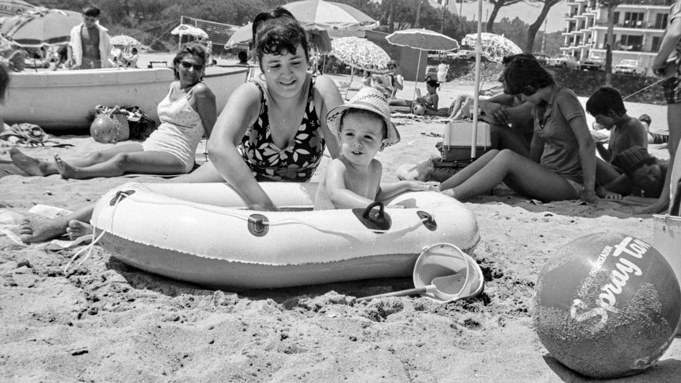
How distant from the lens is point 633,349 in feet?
6.34

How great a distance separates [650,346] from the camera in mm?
1937

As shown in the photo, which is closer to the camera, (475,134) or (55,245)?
(55,245)

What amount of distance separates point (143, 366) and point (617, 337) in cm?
164

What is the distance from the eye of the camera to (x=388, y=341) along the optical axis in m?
2.45

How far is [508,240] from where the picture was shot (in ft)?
12.9

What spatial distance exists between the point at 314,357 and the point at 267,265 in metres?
0.66

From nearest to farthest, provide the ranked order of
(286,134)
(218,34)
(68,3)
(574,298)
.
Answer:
(574,298)
(286,134)
(218,34)
(68,3)

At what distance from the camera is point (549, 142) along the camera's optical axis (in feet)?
16.9

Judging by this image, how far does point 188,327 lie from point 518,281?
1.75 meters

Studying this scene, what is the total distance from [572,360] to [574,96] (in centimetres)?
344

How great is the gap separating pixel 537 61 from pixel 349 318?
11.7 feet

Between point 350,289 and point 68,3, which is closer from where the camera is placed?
point 350,289

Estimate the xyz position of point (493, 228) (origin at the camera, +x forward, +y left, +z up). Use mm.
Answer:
(4254, -1099, -265)

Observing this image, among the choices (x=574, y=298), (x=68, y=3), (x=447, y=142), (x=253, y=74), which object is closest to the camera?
(x=574, y=298)

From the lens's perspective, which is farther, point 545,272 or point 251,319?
point 251,319

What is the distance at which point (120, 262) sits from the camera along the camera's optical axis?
130 inches

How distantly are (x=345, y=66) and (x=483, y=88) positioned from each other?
8496 millimetres

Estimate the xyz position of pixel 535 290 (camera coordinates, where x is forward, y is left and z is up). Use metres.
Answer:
(2.21, -0.73, -0.37)

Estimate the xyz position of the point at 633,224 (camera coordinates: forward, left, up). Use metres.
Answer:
(4.25, -2.10, -0.24)

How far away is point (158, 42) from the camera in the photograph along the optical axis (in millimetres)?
52469

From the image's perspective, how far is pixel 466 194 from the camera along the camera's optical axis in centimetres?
509

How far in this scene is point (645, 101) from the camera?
74.9 feet
